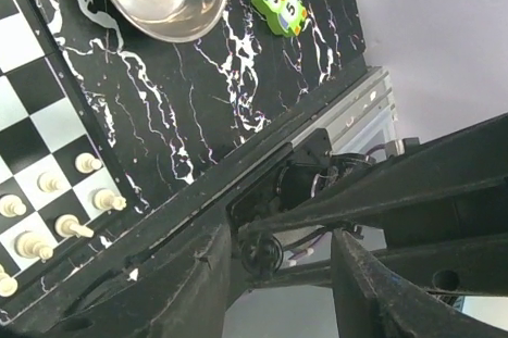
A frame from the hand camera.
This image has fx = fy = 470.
the green owl toy distance (gripper tips):
44.3 cm.
